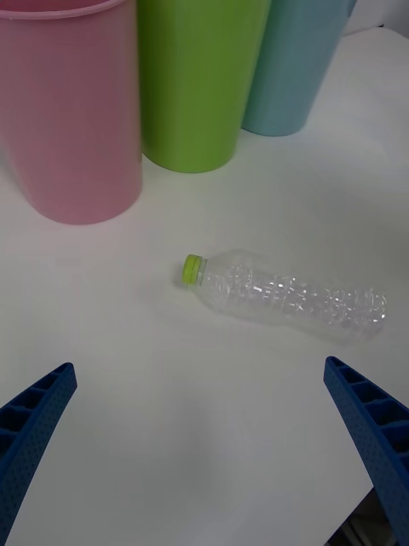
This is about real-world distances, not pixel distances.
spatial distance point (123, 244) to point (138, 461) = 22.9 cm
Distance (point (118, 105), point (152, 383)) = 26.1 cm
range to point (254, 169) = 49.4 cm
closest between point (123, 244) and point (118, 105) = point (118, 105)
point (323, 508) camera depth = 26.8 cm
